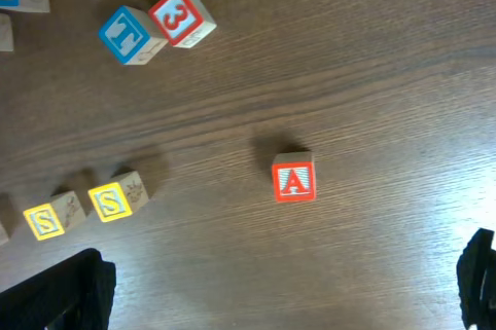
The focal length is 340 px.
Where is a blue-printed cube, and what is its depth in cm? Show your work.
Pixel: (131, 35)
Edges: (115, 53), (149, 19)
Apparent size = sqrt((149 - 115)**2 + (53 - 19)**2) = 48 px
True size ~ 3.6 cm
Depth = focal length * true size / apparent size = 340 * 3.6 / 48 = 25.5 cm
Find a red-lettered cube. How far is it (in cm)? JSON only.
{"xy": [183, 20], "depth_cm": 23.4}
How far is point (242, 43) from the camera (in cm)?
26.2
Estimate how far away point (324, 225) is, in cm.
28.9
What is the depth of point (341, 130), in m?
0.267
